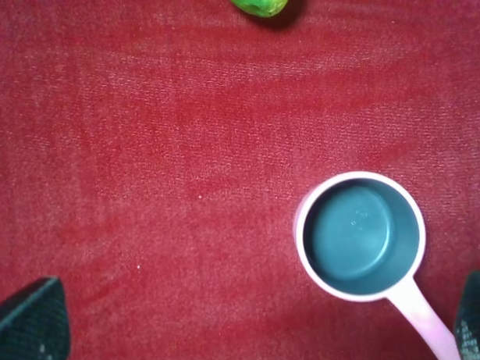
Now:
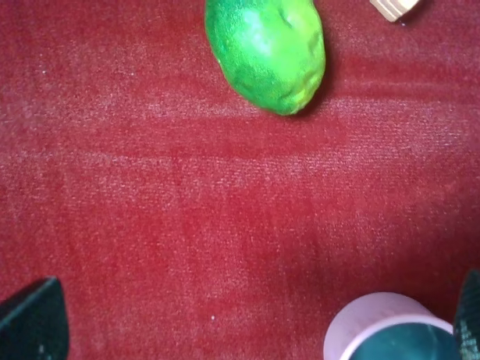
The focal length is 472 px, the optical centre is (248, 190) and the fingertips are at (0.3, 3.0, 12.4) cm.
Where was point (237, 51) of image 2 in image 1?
out of view
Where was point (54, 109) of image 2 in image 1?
[76, 15]
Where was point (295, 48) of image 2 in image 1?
out of view
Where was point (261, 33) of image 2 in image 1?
out of view
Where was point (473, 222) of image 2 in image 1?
[421, 123]
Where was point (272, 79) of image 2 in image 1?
out of view
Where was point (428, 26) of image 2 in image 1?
out of view
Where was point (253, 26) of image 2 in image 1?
out of view
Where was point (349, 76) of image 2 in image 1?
out of view
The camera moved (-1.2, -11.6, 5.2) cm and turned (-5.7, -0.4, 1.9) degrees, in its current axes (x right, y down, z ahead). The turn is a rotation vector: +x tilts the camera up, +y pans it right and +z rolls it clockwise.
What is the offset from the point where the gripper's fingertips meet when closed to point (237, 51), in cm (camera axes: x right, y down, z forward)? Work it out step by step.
Match in image 1: out of view, so can't triangulate
Depth ≈ 25.0 cm
Right of the camera = (x - centre x) · depth / focal length = (237 - 248) · 25.0 / 472 = -0.6 cm
Down from the camera = (y - centre y) · depth / focal length = (51 - 190) · 25.0 / 472 = -7.4 cm
From the fingertips = (right, down, depth) - fingertips = (-0.6, -7.4, 25.0) - (0.3, 3.0, 12.4) = (-0.9, -10.4, 12.6) cm
Is that point where the fingertips would close? no
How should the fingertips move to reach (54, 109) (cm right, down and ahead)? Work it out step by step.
Match in image 1: (76, 15)
Lens distortion: small
With the camera's turn undone = (76, 15) rotated by (5.7, 0.4, -1.9) degrees = (66, -34)
Disparity in y = -34 - 109 = -143 px
Pixels from centre = -34 - 190 = -224 px
Depth = (focal length · move down - pixels from centre · move ahead) / disparity = (472 · (-11.6) - (-224) · 5.2) / (-143) = (-5475.2 - (-1164.8)) / (-143) = -4310.4 / (-143) = 30.1 cm
Right of the camera = (x - centre x) · depth / focal length = (54 - 248) · 30.1 / 472 = -12.4 cm
Down from the camera = (y - centre y) · depth / focal length = (109 - 190) · 30.1 / 472 = -5.2 cm
From the fingertips = (right, down, depth) - fingertips = (-12.4, -5.2, 30.1) - (0.3, 3.0, 12.4) = (-12.7, -8.2, 17.7) cm
Is that point where the fingertips would close? no
